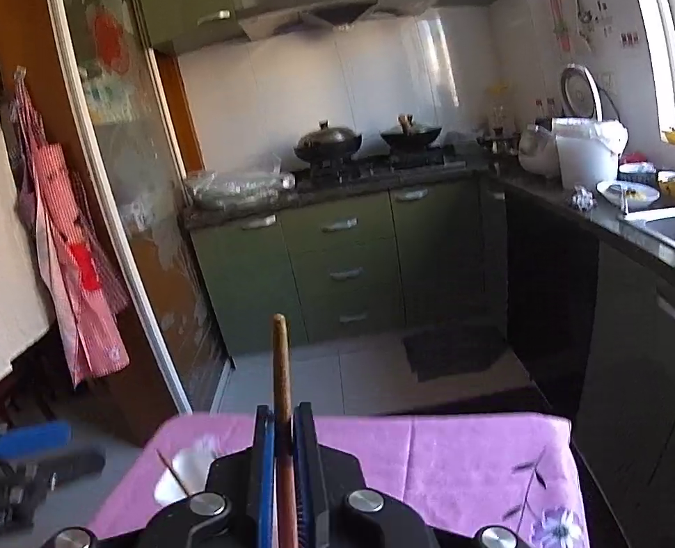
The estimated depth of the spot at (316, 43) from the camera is 202cm.
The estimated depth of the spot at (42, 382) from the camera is 182cm.
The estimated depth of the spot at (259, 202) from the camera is 182cm.
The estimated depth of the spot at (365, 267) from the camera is 190cm.
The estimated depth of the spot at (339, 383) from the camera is 186cm.
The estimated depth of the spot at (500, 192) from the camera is 154cm.
